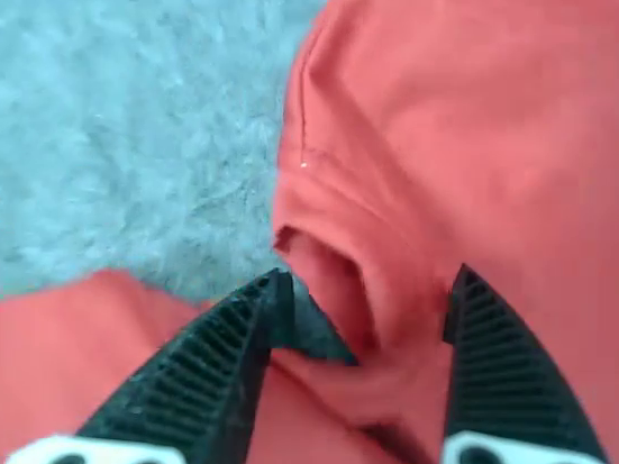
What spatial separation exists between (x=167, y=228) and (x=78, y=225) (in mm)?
27

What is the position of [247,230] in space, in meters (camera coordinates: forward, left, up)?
(0.153, 0.019, 0.000)

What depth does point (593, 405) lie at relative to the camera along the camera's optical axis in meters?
0.159

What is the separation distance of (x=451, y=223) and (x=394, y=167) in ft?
0.075

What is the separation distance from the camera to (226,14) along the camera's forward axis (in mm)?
143

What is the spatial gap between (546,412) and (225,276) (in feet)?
0.323

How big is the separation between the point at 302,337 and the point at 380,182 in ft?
0.175

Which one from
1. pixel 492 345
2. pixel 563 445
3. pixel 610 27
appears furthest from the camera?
pixel 610 27

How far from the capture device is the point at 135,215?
0.152 metres

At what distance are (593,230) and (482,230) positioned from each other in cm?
3.3

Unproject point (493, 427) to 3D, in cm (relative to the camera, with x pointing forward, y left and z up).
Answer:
(8.2, -2.9, -3.1)

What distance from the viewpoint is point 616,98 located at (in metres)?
0.143

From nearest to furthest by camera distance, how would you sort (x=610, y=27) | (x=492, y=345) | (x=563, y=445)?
(x=563, y=445) < (x=492, y=345) < (x=610, y=27)

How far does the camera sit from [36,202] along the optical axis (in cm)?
15.2

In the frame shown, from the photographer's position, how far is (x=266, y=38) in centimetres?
14.4

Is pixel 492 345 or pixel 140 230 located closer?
pixel 492 345

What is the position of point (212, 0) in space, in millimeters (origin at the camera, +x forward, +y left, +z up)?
(142, 27, 64)

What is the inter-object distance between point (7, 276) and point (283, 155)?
0.307 ft

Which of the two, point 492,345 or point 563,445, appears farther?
point 492,345

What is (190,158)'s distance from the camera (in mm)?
149

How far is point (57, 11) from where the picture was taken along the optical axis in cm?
14.1

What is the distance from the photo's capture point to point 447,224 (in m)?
0.148

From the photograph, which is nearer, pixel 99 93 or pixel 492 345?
pixel 492 345
